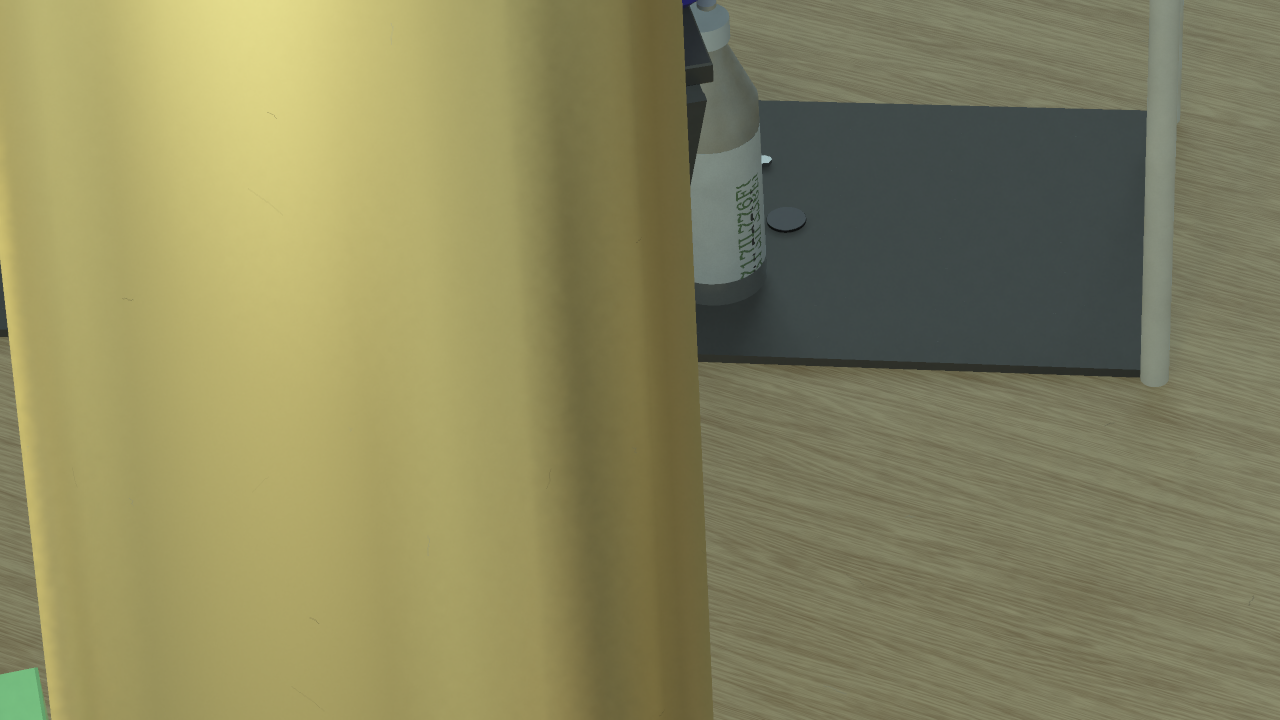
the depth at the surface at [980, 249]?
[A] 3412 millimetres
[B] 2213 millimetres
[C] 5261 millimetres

B

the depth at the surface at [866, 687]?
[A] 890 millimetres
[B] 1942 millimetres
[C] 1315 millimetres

B

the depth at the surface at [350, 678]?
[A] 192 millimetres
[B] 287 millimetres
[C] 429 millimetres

C

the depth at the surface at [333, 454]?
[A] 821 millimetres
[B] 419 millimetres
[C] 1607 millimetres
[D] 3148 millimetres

B

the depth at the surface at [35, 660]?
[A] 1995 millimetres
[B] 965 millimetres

A

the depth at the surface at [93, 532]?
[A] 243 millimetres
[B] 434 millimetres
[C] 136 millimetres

B

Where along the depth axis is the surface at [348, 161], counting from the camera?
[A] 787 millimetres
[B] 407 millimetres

B

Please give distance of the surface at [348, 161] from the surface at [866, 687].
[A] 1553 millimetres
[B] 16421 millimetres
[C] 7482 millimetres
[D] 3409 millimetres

A

